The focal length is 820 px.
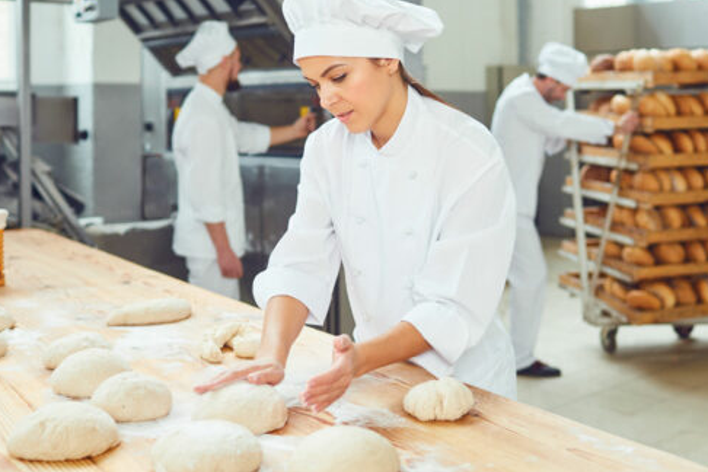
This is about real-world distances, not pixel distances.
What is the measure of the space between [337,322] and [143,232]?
126 centimetres

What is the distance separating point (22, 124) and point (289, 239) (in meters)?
2.14

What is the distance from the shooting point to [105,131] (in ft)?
22.9

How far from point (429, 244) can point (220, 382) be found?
0.51m

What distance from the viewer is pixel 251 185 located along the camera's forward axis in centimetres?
393

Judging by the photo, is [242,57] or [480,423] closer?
[480,423]

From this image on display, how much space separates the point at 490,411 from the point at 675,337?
3902 mm

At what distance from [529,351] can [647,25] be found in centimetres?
476

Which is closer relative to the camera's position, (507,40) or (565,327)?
(565,327)

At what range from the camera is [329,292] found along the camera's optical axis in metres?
1.69

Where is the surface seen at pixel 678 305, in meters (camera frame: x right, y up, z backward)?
(1.64, -0.35, -4.13)

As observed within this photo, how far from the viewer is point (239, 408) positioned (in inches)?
47.1

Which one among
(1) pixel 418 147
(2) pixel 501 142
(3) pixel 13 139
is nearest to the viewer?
(1) pixel 418 147

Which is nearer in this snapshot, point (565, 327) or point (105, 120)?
point (565, 327)

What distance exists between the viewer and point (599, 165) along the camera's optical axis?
14.9ft

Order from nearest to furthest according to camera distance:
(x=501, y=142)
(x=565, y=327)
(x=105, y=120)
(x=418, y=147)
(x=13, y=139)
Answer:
(x=418, y=147) < (x=13, y=139) < (x=501, y=142) < (x=565, y=327) < (x=105, y=120)

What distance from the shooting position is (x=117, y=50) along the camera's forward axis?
698cm

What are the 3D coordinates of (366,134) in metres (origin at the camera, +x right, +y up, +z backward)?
(0.02, 0.20, -1.63)

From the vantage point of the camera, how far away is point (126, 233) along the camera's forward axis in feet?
13.3

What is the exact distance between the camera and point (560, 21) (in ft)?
25.4

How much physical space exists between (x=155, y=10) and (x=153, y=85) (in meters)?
0.89

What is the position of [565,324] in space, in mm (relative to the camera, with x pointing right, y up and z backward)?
(1325, -551, -5124)

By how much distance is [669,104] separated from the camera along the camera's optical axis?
156 inches
